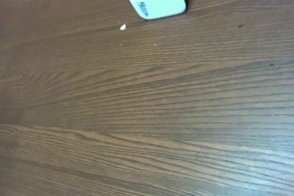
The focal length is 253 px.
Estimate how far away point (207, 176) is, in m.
0.345
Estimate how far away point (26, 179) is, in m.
0.511
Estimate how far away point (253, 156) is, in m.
0.323
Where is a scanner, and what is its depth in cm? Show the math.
Position in the image: (155, 3)
Edges: (131, 5), (187, 5)
Size in pixels = 187 - 131 = 56 px
Real size ~ 9.3 cm
Distance = focal length * real size / size in pixels = 253 * 9.3 / 56 = 42.0 cm
